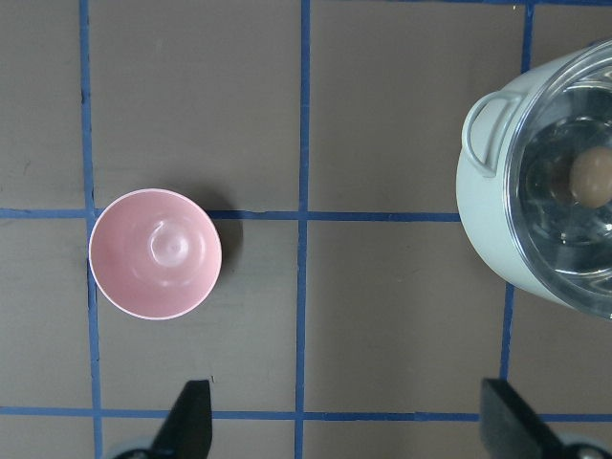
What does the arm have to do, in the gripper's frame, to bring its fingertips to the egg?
26.3 cm to the right, 9.0 cm up and 27.9 cm forward.
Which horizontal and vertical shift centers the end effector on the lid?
24.6 cm to the right and 8.1 cm up.
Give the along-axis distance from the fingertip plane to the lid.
~30.6 cm.
